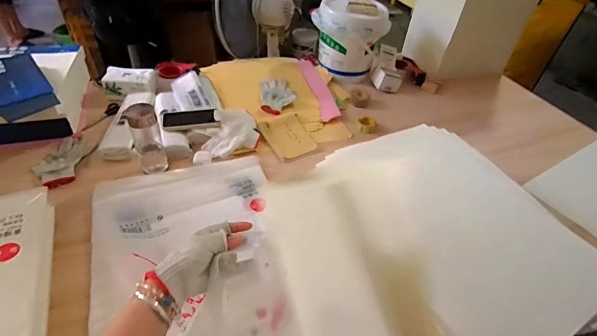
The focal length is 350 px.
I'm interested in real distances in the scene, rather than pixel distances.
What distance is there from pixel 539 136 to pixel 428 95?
39.3 centimetres

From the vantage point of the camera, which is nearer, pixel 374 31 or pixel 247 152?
pixel 247 152

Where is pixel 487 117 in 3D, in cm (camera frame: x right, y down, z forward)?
(68.7, -18.5, 125.8)

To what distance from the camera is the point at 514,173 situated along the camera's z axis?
100.8cm

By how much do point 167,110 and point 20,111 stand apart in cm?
35.2

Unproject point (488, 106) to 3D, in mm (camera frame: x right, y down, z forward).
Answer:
(726, -233, 1318)

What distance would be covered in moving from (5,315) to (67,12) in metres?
2.22

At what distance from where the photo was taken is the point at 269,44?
1457 millimetres

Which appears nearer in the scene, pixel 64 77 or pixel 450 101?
pixel 64 77

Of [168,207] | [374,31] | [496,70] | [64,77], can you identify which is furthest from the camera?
[496,70]

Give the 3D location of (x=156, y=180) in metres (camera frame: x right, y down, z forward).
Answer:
(-0.351, 0.031, 0.856)

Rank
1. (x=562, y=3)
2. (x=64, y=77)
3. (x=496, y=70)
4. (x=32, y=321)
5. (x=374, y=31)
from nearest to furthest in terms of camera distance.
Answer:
(x=32, y=321) < (x=64, y=77) < (x=374, y=31) < (x=496, y=70) < (x=562, y=3)

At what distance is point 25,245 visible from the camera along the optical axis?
2.061 feet

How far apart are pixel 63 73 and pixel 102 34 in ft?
3.69

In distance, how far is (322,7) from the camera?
1276 mm

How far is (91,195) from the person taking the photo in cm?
84.4

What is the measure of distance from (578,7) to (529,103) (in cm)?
119.1

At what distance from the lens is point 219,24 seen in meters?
1.36

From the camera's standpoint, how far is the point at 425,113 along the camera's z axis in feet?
4.12

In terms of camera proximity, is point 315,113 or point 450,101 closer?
point 315,113

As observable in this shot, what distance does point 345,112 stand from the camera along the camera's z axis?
1192mm

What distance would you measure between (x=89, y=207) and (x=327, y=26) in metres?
0.95

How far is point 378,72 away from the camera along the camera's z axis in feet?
4.32
